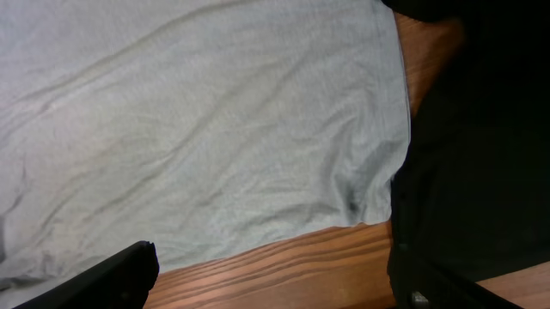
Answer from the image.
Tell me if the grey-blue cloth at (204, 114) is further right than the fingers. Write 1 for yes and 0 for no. 0
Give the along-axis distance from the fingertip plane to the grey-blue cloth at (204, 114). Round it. Roughly 21 cm.
